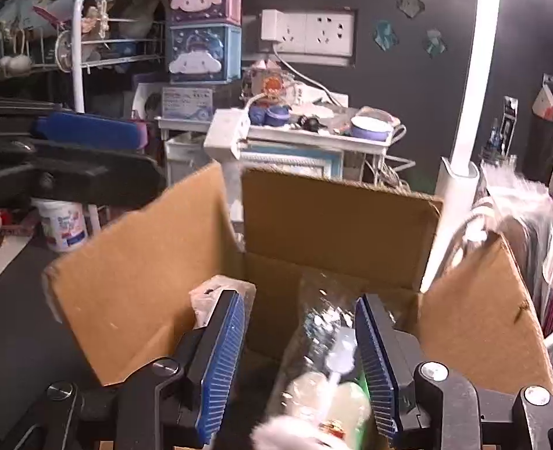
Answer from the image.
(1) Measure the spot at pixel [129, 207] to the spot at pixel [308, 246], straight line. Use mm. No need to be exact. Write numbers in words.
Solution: One hundred fifty millimetres
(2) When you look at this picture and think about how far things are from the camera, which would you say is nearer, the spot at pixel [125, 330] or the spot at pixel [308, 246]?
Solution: The spot at pixel [125, 330]
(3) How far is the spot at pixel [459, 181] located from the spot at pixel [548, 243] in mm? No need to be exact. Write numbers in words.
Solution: Two hundred thirty-six millimetres
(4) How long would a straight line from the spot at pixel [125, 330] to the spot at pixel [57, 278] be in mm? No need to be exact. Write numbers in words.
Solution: Fifty millimetres
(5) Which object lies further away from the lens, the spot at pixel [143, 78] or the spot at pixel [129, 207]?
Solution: The spot at pixel [143, 78]
